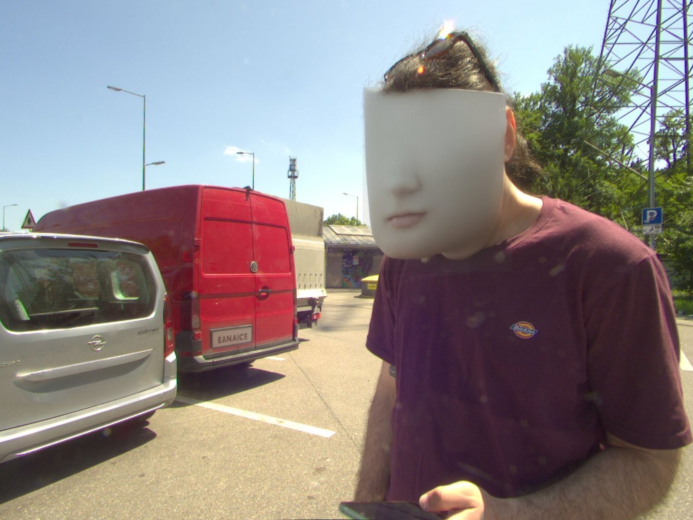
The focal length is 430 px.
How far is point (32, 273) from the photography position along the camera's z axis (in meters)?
2.87

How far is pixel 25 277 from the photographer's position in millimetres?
2840

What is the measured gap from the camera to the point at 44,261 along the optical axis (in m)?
2.83

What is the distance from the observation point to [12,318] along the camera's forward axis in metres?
2.53

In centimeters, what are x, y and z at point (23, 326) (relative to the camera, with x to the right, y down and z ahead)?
(-244, 43, 255)

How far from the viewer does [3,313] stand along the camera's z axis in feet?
7.98

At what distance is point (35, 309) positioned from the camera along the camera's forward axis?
9.29 ft

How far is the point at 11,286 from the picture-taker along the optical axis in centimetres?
268

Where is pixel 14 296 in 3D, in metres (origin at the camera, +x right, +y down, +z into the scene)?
(-2.60, 0.24, 2.64)

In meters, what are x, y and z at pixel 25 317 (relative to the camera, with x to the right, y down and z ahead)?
(-2.54, 0.39, 2.67)

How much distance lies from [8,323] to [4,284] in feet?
0.83

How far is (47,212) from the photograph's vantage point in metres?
6.50

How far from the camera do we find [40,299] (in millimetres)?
2697

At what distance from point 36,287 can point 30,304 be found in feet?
0.59
